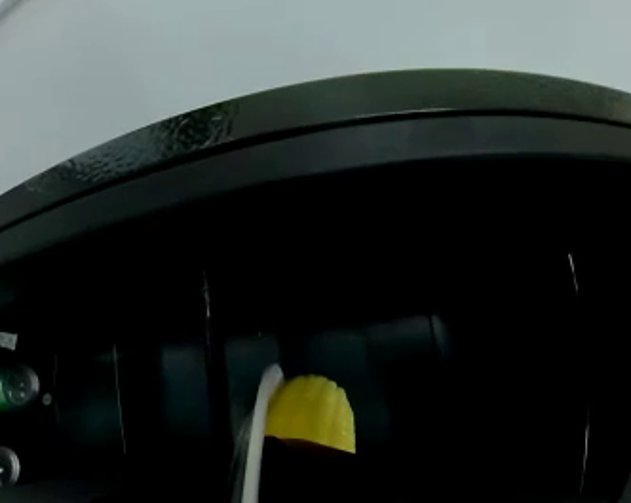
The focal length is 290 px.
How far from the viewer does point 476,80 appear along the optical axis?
0.290 feet

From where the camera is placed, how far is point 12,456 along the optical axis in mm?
149

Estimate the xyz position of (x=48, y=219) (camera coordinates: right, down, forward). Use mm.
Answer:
(-90, -15, 73)

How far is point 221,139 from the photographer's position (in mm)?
80

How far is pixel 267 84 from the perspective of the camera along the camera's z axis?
42.7 centimetres

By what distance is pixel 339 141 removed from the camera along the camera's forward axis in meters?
0.08

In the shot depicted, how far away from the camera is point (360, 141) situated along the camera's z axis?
0.08 m

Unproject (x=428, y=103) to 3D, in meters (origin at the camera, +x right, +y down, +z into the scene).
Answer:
(0.035, -0.045, 0.085)

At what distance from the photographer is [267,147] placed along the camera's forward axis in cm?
8.0

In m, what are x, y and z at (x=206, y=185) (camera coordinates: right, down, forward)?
(-0.030, -0.020, 0.077)

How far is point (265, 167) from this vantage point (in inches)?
3.07

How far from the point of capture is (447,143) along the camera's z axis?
0.08m
